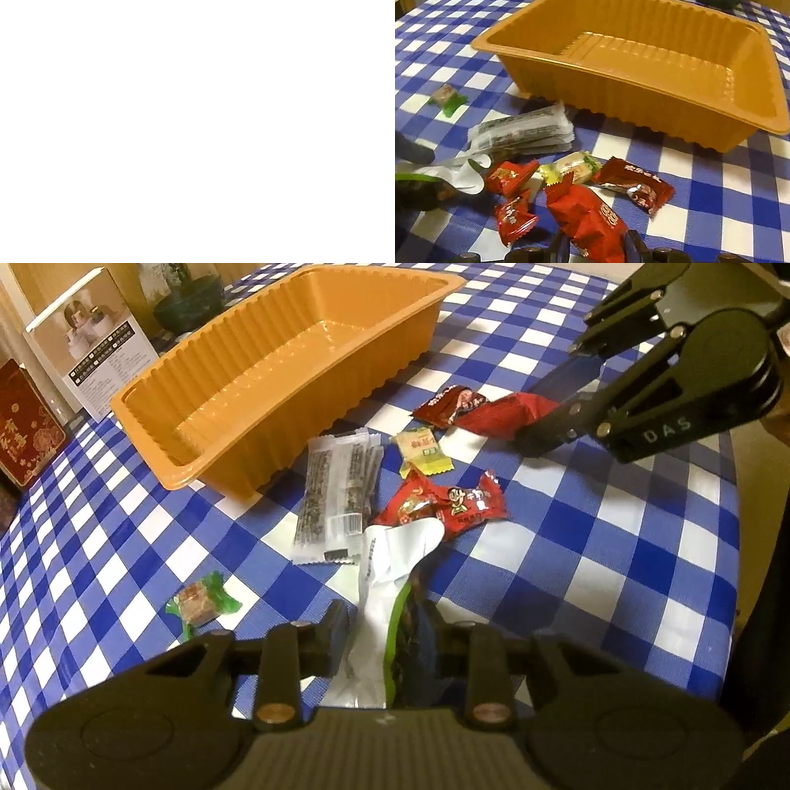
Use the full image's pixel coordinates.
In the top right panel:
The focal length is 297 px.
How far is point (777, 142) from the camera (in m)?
0.264
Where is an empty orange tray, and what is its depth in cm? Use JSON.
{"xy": [677, 93], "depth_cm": 19.4}
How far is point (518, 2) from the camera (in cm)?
45.5
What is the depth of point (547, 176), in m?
0.208
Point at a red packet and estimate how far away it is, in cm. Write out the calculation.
Location: (593, 220)
Edge pixels: (575, 245), (611, 209)
Size in pixels = √((611 − 575)² + (245 − 209)²) = 51 px
Actual size ≈ 2.6 cm
Distance from the camera = focal length × actual size / size in pixels = 297 × 2.6 / 51 = 15.1 cm
